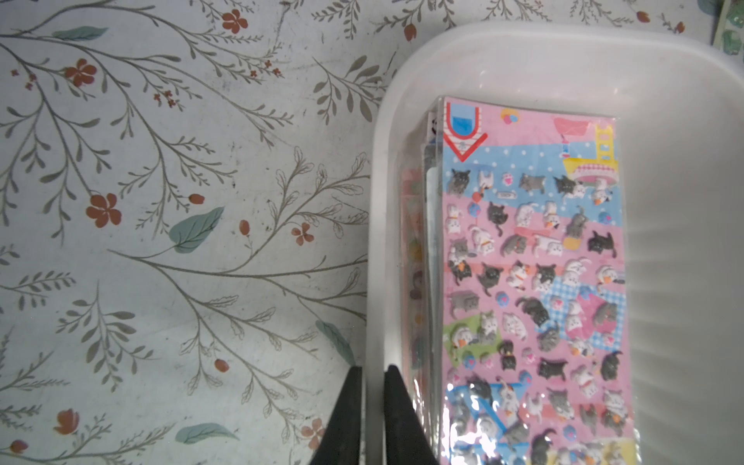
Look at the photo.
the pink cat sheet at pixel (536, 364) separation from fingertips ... 7.5 centimetres.
